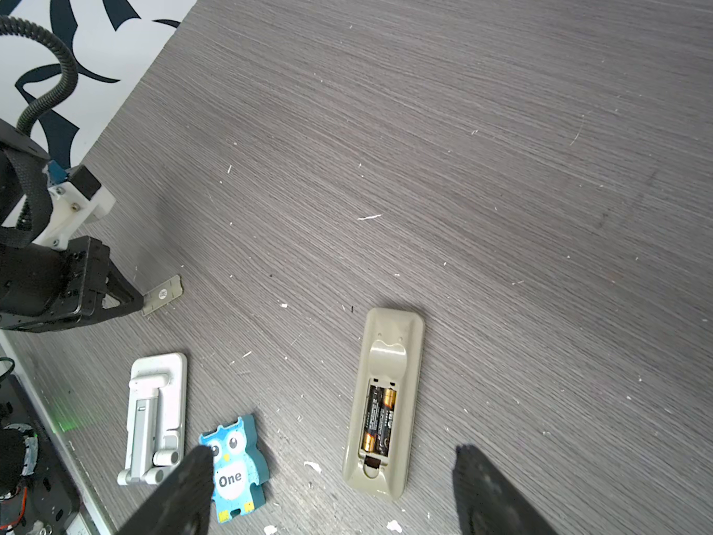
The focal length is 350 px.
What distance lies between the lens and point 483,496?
3.09 inches

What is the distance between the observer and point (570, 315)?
0.278 metres

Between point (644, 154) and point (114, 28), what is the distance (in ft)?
2.253

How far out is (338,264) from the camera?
1.112 ft

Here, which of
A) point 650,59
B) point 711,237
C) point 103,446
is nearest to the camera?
point 711,237

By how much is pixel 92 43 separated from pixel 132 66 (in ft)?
0.187

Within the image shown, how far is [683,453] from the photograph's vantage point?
0.242 metres

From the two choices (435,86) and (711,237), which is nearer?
(711,237)

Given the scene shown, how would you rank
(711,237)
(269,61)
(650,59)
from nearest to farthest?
(711,237) < (650,59) < (269,61)

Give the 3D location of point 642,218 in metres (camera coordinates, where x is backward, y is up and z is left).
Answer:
(-0.284, 0.036, -0.220)

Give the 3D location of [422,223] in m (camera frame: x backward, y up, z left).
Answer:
(-0.328, 0.038, -0.059)

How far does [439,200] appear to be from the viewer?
13.00 inches

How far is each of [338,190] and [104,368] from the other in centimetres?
32.5

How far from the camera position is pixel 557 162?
312 mm

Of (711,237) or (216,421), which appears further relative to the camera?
(216,421)

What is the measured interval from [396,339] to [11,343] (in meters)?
0.511

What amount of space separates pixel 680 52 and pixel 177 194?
0.515 meters

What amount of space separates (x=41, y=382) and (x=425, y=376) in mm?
456

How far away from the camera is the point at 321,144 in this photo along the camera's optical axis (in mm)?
382

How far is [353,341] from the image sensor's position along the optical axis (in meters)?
0.316

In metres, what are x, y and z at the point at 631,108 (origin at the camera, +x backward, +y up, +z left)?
(-0.308, 0.126, -0.230)

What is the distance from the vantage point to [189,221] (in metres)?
0.404
